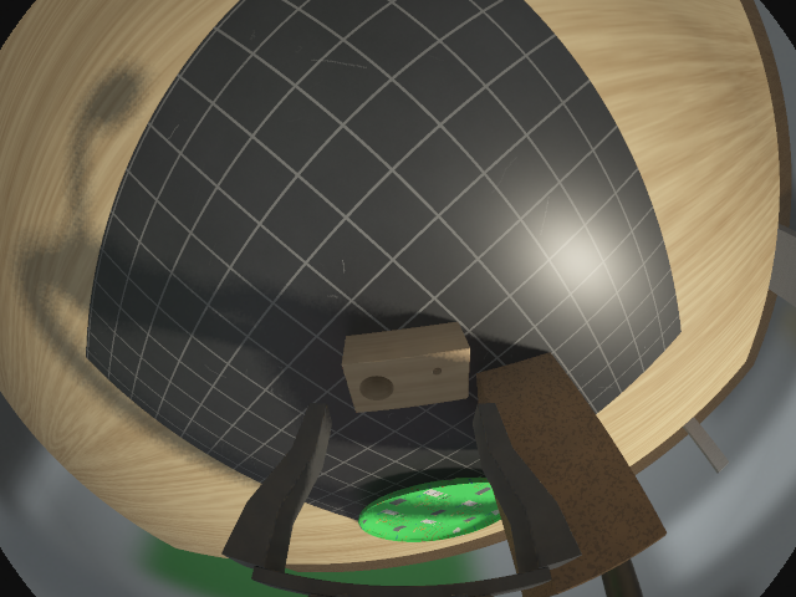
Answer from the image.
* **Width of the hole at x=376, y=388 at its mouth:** 0.019 metres
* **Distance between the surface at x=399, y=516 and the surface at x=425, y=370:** 0.271 metres
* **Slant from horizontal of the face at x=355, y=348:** 90°
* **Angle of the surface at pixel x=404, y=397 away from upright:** 90°
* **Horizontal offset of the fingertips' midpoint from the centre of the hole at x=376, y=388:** 0.013 metres
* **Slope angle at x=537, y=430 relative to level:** 90°
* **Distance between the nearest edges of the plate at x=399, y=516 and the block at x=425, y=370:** 0.131 metres
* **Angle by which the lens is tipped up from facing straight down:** 27°
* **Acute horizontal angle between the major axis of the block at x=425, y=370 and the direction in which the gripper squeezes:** 6°
